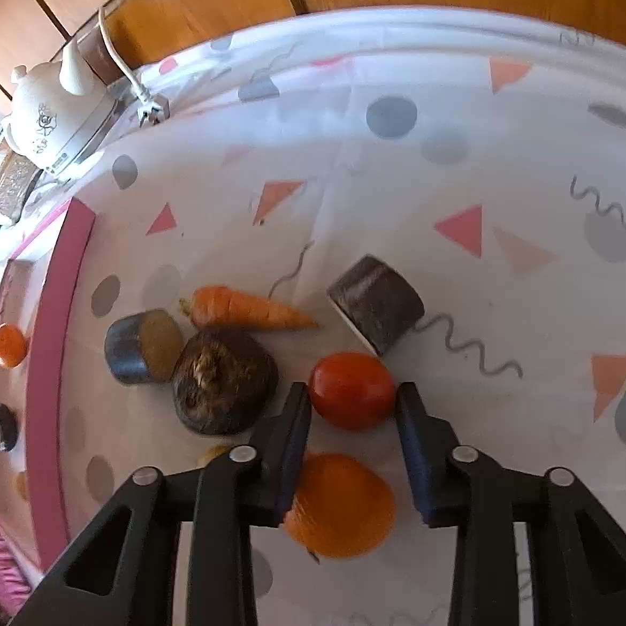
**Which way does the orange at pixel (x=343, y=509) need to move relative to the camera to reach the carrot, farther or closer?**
Farther

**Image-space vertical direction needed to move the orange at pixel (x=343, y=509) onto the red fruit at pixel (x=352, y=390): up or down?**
Up

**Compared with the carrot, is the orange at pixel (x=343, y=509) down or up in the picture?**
Down

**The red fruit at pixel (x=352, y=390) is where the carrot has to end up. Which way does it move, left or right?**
Right

